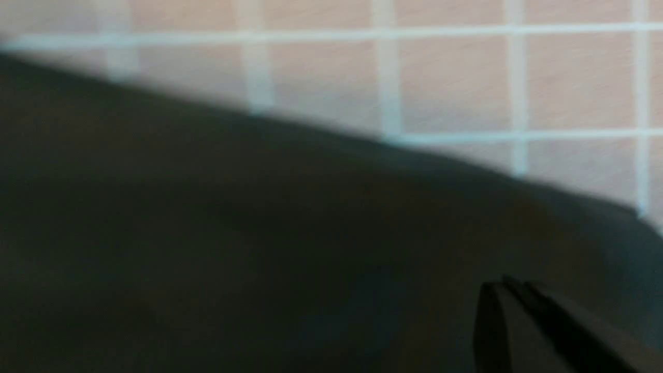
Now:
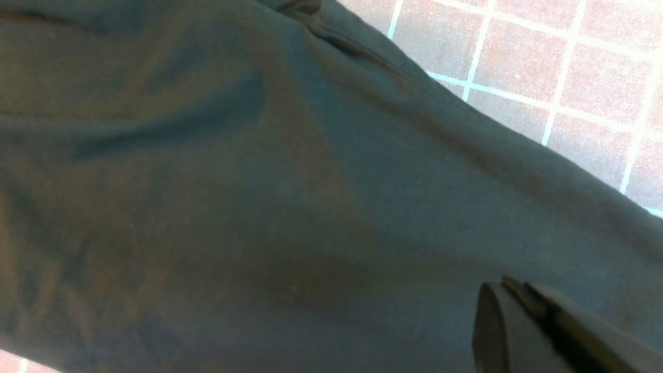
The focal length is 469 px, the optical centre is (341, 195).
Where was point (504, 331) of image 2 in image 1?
on the gripper
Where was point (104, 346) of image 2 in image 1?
out of view
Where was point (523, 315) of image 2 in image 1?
on the gripper
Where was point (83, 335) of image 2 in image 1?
out of view
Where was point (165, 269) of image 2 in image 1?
out of view
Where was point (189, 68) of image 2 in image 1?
out of view
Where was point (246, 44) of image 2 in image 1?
out of view
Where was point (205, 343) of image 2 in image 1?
out of view
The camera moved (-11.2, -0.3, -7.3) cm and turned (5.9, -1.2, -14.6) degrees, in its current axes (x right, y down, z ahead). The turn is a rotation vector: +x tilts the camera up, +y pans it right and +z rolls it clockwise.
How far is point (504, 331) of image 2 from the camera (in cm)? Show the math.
Match in image 1: it moves with the camera, so can't triangulate
Depth by eye ≈ 8.9 cm
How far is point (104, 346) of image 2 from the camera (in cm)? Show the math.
Match in image 1: out of view, so can't triangulate
Depth by eye ≈ 24.8 cm
